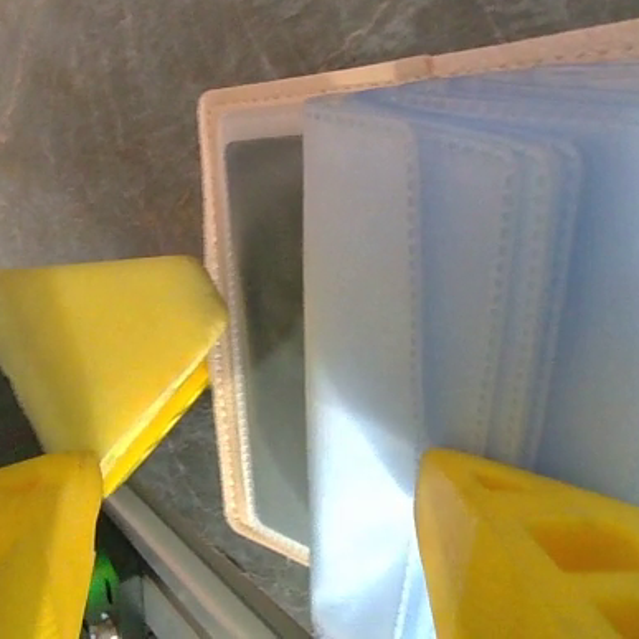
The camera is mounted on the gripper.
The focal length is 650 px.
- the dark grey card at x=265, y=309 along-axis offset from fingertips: 51 millimeters.
